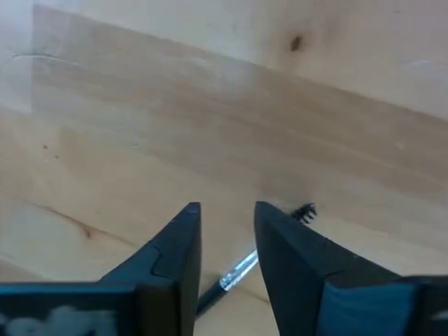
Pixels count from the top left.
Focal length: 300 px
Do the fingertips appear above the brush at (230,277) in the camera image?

Yes.

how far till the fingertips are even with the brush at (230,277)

0.4in.

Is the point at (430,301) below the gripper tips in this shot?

Yes.

